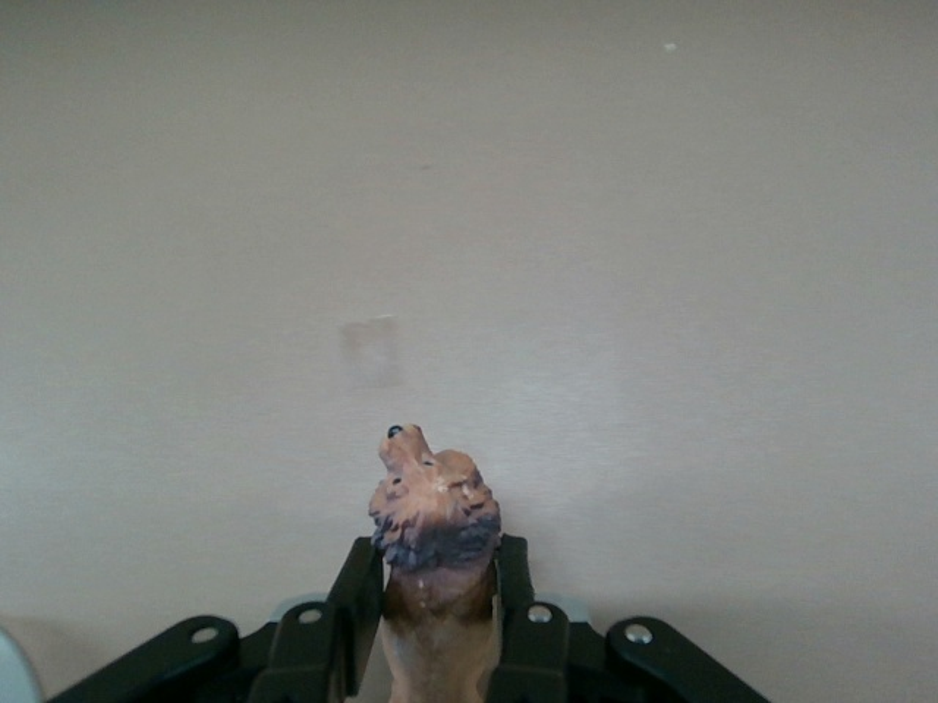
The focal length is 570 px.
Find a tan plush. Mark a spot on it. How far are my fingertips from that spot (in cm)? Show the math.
Where the fingertips would meet: pixel (437, 572), depth ≈ 16.4 cm
Tan plush: pixel (434, 508), depth ≈ 13.1 cm
Forward = object depth − fingertip depth = 13.1 − 16.4 = -3.3 cm
Right of the fingertips ≈ 0.1 cm
Down from the fingertips ≈ -2.7 cm
Distance = √(forward² + right² + down²) = √((-3.3)² + 0.1² + (-2.7)²) = 4.3 cm
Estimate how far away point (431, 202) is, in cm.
24.2
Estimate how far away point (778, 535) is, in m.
0.20
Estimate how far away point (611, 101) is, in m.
0.25
